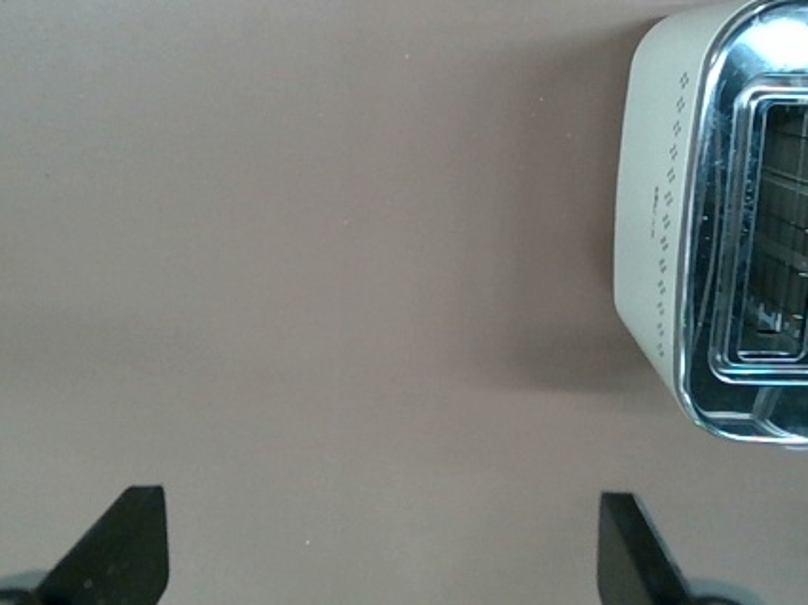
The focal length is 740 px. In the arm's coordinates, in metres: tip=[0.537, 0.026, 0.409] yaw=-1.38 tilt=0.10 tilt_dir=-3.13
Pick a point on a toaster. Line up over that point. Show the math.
Toaster: at (805, 128)
Spot straight below the gripper: (427, 204)
Gap right in the picture ≈ 0.208 m
Gap up in the picture ≈ 0.067 m
Picture right, in the arm's axes = (cos(yaw), sin(yaw)) = (cos(-1.38), sin(-1.38)) = (0.190, -0.982)
Picture up, in the arm's axes = (-sin(yaw), cos(yaw)) = (0.982, 0.190)
Move = gap right × picture right + gap up × picture up = 0.208 × (0.190, -0.982) + 0.067 × (0.982, 0.190) = (0.105, -0.192) m
Goal = tip + move = (0.537, 0.026) + (0.105, -0.192) = (0.642, -0.166) m
Distance to move = √(0.105² + (-0.192)²) = 0.219 m
Lined up before moving (within 0.02 m)? 0.219 ≥ 0.02, so no
